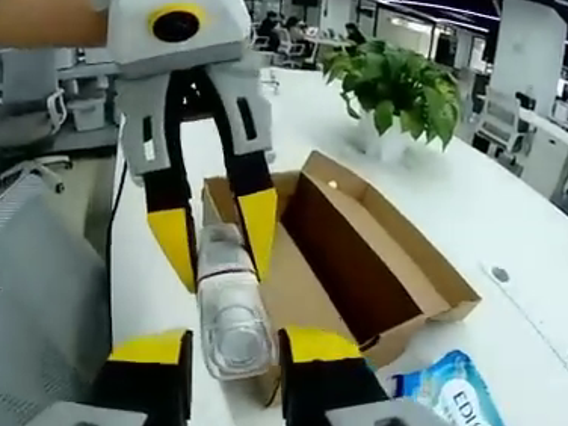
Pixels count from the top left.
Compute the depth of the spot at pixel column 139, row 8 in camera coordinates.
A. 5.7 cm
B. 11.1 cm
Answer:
B
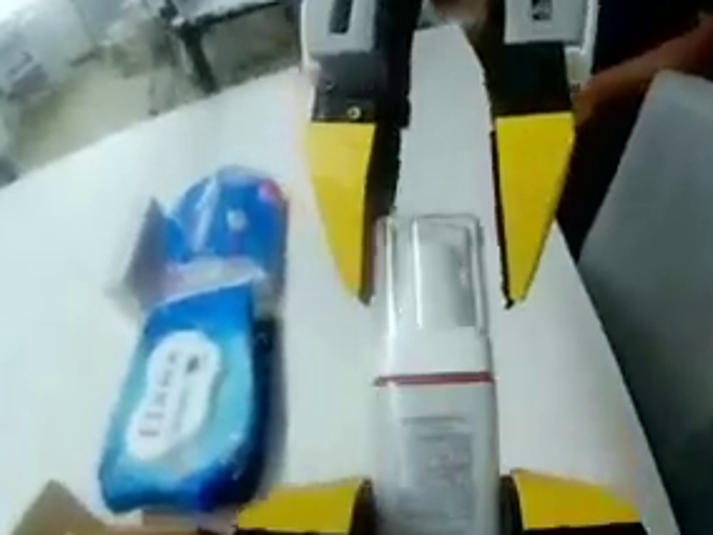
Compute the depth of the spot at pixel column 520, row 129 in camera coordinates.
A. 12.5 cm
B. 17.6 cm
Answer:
A
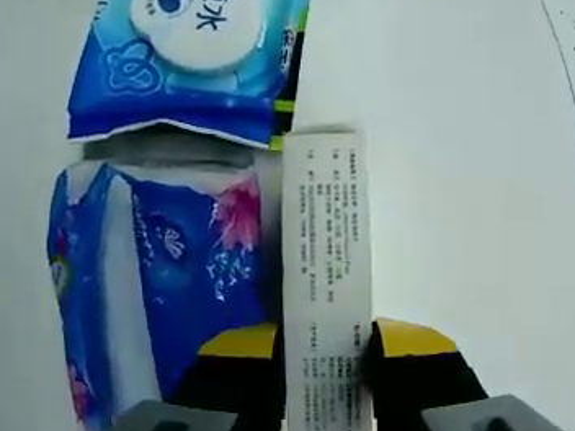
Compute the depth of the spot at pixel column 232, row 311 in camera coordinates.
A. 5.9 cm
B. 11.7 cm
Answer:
B
